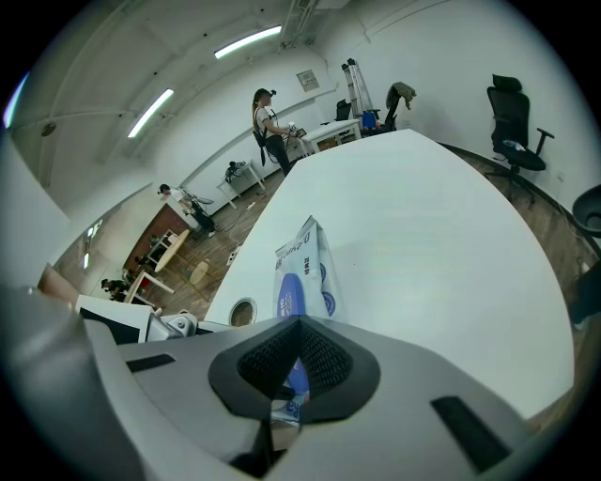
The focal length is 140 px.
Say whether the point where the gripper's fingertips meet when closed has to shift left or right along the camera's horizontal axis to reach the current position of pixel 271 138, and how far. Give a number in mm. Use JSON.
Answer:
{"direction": "left", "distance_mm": 373}

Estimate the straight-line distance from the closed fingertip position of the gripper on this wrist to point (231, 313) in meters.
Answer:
0.188

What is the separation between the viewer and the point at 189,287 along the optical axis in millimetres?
2012

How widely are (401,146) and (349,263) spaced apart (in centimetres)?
50.4

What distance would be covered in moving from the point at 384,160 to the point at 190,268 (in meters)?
2.950

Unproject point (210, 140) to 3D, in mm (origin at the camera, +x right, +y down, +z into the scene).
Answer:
(-2282, -2642, 2725)

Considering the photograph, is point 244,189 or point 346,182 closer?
point 346,182

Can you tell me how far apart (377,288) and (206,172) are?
14.812 feet

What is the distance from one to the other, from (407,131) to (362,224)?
645mm

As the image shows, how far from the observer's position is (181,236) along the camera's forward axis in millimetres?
1336

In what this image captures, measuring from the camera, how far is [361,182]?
0.335m

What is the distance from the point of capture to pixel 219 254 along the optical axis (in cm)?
212.0

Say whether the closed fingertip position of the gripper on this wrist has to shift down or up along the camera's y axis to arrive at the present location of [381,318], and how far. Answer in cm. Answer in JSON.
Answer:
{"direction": "down", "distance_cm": 3.3}

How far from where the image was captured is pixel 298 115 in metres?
2.833

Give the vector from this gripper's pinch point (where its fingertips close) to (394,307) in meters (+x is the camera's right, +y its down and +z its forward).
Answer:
(0.119, 0.022, 0.038)

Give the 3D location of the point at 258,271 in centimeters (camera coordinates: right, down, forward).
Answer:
(-8.8, 5.5, 28.2)

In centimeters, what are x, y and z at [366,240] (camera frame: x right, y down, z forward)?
(10.8, -0.7, 22.2)

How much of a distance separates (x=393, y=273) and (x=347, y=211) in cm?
16.1

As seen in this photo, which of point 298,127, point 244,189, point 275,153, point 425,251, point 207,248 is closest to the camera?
point 425,251

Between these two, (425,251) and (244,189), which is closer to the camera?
(425,251)

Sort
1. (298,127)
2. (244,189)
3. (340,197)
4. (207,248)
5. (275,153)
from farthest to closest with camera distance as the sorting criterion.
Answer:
(244,189) > (298,127) > (207,248) > (275,153) > (340,197)

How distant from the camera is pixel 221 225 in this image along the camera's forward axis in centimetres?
295.3

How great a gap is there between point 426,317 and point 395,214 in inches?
6.97

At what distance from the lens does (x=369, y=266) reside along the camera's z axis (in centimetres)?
19.3

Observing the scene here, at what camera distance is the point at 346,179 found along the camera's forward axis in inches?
14.73

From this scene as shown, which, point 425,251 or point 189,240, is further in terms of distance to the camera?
point 189,240

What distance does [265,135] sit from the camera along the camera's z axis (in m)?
1.517
